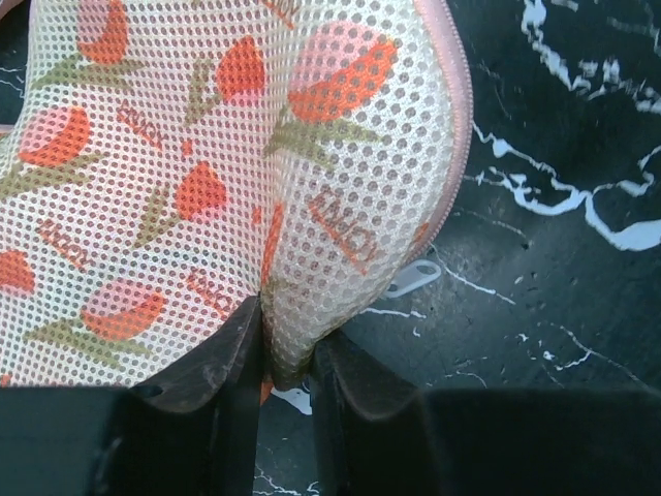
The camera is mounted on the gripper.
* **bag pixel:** (170, 176)
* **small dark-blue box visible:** No.
